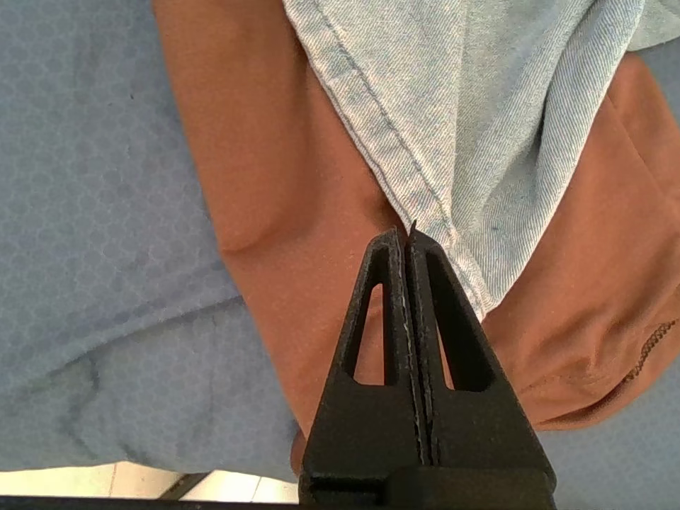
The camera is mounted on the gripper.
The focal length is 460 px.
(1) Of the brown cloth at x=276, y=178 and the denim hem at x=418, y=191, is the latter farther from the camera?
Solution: nope
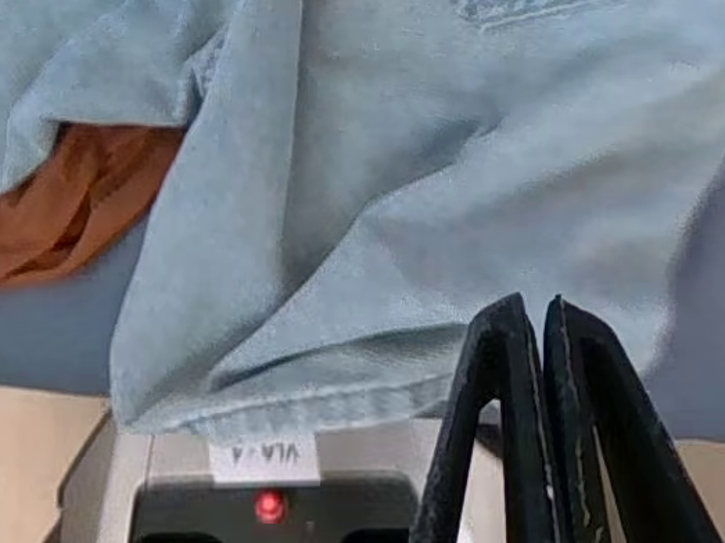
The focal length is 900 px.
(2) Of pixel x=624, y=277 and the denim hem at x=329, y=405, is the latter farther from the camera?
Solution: yep
